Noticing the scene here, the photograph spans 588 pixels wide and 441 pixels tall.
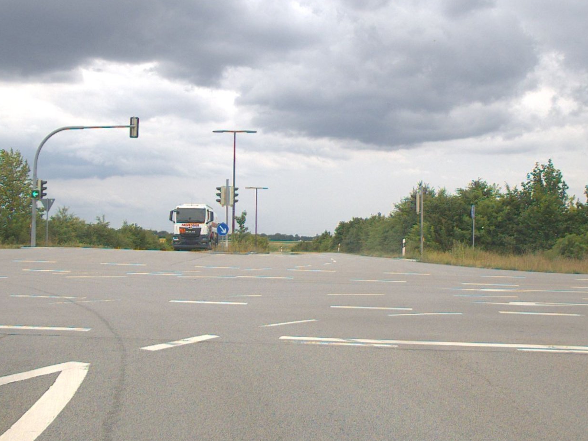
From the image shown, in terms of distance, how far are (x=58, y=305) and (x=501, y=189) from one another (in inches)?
1384

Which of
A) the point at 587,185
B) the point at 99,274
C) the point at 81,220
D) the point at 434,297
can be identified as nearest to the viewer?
the point at 434,297

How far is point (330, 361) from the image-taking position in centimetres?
847

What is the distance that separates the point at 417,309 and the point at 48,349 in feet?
23.3

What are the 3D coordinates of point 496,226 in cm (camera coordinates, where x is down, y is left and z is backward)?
(30, -1144, -4368)

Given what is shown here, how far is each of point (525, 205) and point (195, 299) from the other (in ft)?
108

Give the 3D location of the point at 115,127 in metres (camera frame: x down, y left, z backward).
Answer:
(-4.57, 9.29, -40.03)

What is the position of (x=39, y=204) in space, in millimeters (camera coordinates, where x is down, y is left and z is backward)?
(-928, 15927, -48278)

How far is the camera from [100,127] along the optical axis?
1570 inches

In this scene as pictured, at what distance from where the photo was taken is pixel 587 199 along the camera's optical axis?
4164cm

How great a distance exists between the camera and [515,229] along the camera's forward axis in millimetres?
42678

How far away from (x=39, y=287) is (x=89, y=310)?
4236mm

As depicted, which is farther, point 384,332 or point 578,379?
point 384,332

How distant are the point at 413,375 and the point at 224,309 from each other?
18.8ft

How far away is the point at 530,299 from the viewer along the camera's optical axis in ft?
53.0

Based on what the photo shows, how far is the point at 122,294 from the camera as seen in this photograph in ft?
49.6

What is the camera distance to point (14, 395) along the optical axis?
6.49 metres

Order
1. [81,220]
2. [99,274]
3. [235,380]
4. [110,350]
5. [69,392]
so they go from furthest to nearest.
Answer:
[81,220]
[99,274]
[110,350]
[235,380]
[69,392]

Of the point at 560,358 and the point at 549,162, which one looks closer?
the point at 560,358

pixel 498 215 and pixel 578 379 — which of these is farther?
pixel 498 215

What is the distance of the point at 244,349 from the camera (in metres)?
9.25

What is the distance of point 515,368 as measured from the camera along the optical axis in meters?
8.43

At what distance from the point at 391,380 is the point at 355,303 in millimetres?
6969
